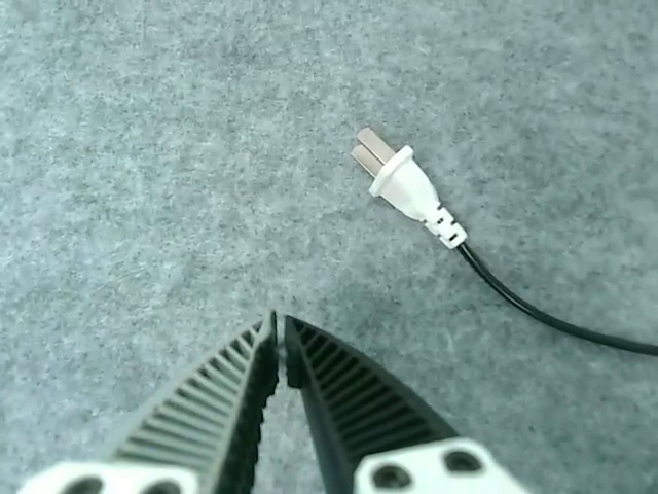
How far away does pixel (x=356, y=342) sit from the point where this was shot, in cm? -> Around 15 cm
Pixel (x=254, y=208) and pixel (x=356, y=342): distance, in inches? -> Around 2 in
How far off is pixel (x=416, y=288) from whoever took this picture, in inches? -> Around 6 in
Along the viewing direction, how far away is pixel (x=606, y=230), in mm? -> Around 160 mm
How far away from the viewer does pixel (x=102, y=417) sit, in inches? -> Around 6 in
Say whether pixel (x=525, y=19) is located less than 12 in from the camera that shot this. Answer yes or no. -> Yes
